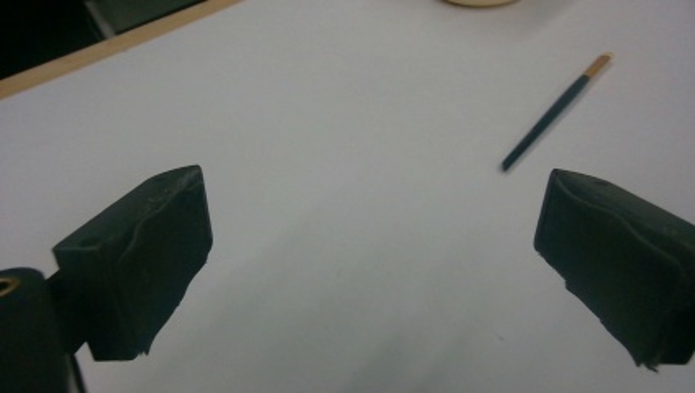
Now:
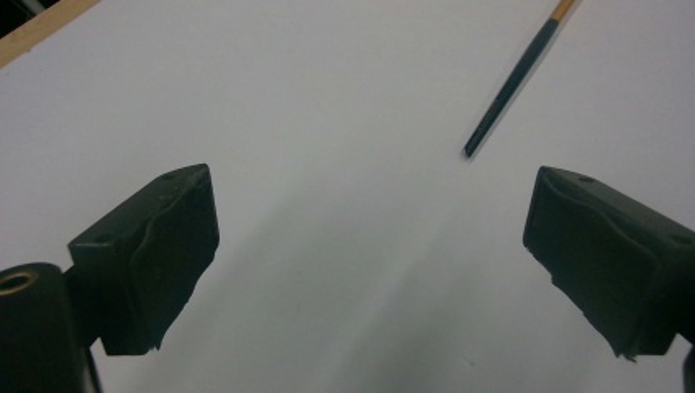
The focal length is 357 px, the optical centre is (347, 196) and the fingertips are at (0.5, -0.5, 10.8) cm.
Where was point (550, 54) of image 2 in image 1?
[582, 100]
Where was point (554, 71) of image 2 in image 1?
[586, 113]
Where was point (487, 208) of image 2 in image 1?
[521, 213]
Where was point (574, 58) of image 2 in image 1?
[604, 105]
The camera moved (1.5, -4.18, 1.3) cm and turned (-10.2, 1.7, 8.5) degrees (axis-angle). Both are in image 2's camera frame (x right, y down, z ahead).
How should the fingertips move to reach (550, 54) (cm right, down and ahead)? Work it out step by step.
Match in image 1: (582, 100)
Lens distortion: small
Without the rotation = (582, 100) rotated by (10.2, -1.7, -8.5) degrees = (562, -6)
Shift in y = -6 - 54 = -60 px
Pixels from centre = -6 - 196 = -202 px
Depth = (focal length * move down - pixels from centre * move ahead) / shift = (357 * (-4.18) - (-202) * 1.3) / (-60) = (-1492.26 - (-262.6)) / (-60) = -1229.66 / (-60) = 20.5 cm
Right of the camera ~ 11.7 cm
Down from the camera ~ -8.3 cm
From the fingertips = (right, down, depth) - fingertips = (11.7, -8.3, 20.5) - (0.5, -0.5, 10.8) = (11.2, -7.8, 9.7) cm
Between the fingers? no
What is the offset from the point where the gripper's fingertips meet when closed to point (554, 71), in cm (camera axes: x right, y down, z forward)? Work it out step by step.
Match in image 1: (586, 113)
Lens distortion: small
Without the rotation = (586, 113) rotated by (10.2, -1.7, -8.5) degrees = (566, 8)
Shift in y = 8 - 71 = -63 px
Pixels from centre = 8 - 196 = -188 px
Depth = (focal length * move down - pixels from centre * move ahead) / shift = (357 * (-4.18) - (-188) * 1.3) / (-63) = (-1492.26 - (-244.4)) / (-63) = -1247.86 / (-63) = 19.8 cm
Right of the camera ~ 11.6 cm
Down from the camera ~ -7.1 cm
From the fingertips = (right, down, depth) - fingertips = (11.6, -7.1, 19.8) - (0.5, -0.5, 10.8) = (11.1, -6.6, 9.0) cm
Between the fingers? no
